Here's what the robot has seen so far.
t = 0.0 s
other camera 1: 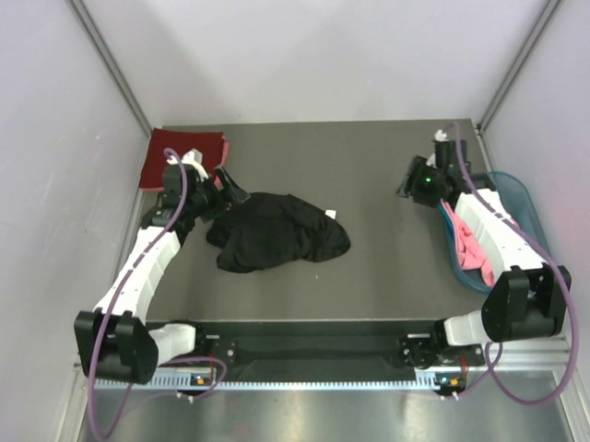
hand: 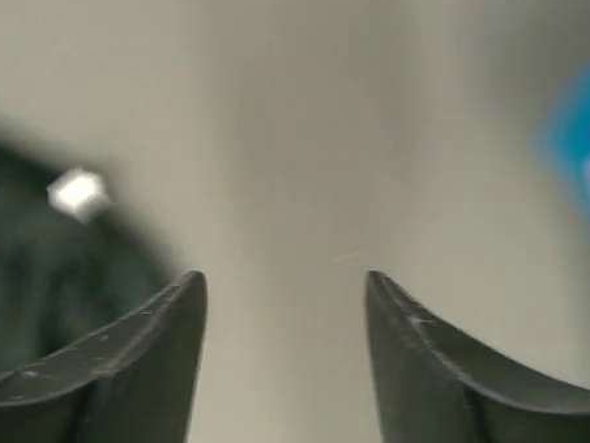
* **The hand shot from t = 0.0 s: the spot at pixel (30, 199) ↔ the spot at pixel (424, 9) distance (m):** 0.296
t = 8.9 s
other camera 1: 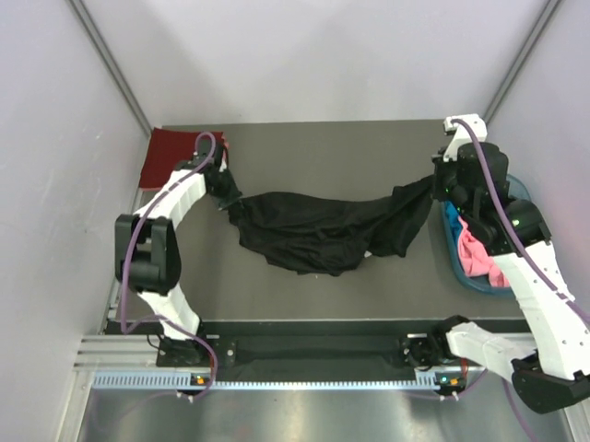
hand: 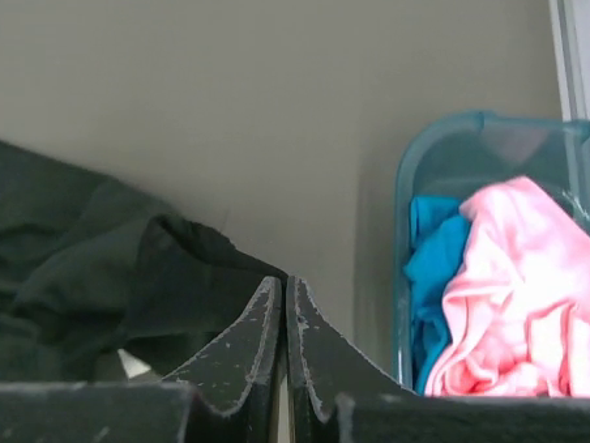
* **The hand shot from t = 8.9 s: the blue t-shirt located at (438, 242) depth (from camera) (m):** 0.390
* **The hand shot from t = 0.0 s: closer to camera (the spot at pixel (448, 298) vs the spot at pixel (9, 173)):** spot at pixel (448, 298)
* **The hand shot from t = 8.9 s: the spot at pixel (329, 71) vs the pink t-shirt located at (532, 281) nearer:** pink t-shirt located at (532, 281)
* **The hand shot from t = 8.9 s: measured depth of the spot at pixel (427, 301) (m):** 0.398
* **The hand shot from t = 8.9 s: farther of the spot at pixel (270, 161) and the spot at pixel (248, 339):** spot at pixel (270, 161)
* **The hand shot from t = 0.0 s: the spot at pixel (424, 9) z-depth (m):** 0.253
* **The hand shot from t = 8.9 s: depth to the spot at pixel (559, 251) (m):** 0.454
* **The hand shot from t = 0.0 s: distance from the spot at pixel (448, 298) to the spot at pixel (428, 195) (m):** 0.060
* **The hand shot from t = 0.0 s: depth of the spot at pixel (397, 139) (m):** 0.273
